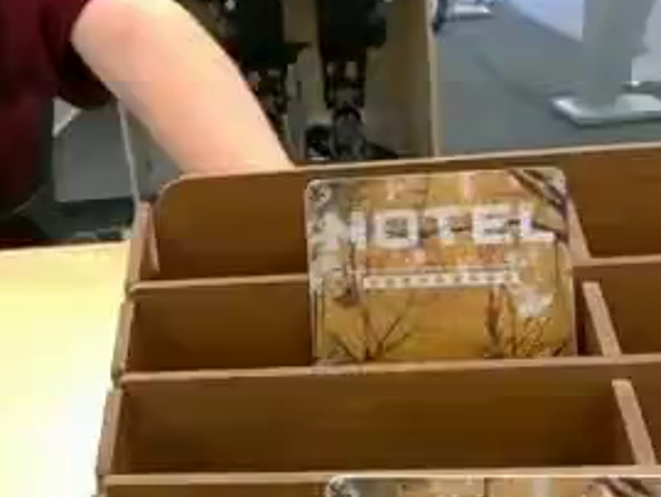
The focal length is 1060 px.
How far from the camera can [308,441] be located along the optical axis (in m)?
0.22

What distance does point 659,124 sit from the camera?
258.1 cm

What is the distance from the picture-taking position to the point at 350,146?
78.11 inches

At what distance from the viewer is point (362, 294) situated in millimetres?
234

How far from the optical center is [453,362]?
215 mm

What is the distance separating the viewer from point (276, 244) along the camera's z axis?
10.22 inches

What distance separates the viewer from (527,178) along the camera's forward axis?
0.23 meters

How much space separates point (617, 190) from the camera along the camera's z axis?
9.82 inches

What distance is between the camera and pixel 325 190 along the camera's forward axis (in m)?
0.23
